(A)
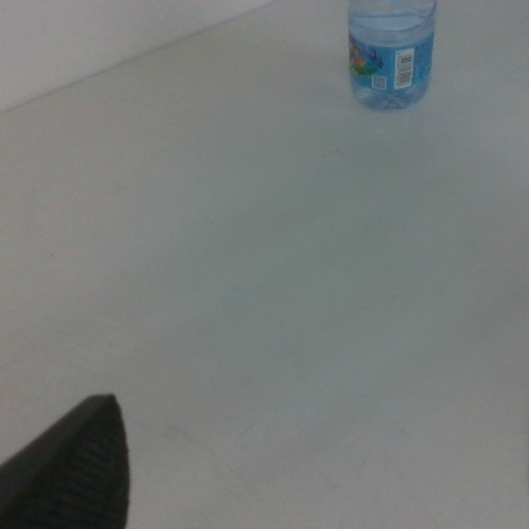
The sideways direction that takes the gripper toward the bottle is right.
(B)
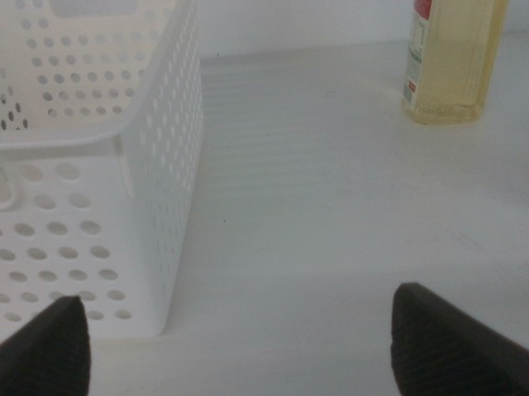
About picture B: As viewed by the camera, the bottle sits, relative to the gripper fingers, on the right.
